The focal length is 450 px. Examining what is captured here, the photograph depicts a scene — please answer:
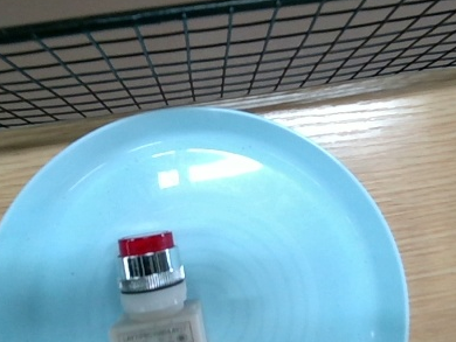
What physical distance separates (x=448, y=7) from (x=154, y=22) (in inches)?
5.82

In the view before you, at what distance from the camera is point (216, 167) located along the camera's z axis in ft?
0.712

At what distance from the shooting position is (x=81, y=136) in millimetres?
227

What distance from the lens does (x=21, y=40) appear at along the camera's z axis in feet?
0.387

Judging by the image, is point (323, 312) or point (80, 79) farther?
point (323, 312)

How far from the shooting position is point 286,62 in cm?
21.5

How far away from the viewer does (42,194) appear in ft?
0.655

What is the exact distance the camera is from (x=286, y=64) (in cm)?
21.6

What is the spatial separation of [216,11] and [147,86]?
0.089m

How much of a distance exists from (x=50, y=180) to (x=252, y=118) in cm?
9.3

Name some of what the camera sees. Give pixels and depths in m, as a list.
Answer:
- button (156, 332): 0.187 m
- plate (297, 260): 0.216 m

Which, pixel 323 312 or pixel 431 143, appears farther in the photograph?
pixel 431 143

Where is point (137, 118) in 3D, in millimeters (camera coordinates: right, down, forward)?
(-40, -23, 203)

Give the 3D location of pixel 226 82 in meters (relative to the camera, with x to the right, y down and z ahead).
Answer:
(-0.001, -0.043, 0.224)

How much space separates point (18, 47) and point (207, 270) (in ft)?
0.405

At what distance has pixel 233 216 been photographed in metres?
0.213

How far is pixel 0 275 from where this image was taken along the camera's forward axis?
198 mm

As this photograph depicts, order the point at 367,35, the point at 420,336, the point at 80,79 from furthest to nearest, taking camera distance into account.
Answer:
the point at 420,336
the point at 367,35
the point at 80,79
